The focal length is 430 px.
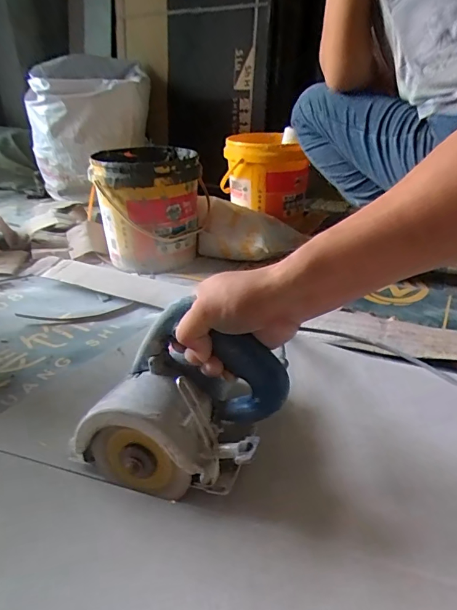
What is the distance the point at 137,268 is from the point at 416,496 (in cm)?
71.9

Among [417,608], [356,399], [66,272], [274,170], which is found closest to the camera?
[417,608]

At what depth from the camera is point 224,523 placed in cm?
37.0

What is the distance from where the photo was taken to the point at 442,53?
66.5cm

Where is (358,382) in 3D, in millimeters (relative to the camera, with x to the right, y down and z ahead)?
(166, 100, 544)

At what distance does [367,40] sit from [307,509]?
32.76 inches

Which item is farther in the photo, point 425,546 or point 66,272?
point 66,272

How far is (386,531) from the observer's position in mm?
362

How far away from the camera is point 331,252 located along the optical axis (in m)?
0.324

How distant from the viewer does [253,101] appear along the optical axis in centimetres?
144.6

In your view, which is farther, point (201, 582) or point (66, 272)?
point (66, 272)

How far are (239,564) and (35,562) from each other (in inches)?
6.56

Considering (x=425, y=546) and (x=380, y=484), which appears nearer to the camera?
(x=425, y=546)

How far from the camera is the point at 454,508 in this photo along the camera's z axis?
37.5 centimetres

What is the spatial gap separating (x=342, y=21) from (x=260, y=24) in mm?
692

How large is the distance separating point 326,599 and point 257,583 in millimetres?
52

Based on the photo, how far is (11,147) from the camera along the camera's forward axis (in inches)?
60.28

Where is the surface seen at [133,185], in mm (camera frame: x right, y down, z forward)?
(-186, -234, 836)

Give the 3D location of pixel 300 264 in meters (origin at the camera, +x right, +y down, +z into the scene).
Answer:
(0.056, -0.032, 0.331)

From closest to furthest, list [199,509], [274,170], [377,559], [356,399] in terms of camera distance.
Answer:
[377,559] → [199,509] → [356,399] → [274,170]

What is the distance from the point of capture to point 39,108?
4.012 feet

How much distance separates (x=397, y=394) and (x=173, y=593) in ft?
1.137

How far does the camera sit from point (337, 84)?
32.94 inches
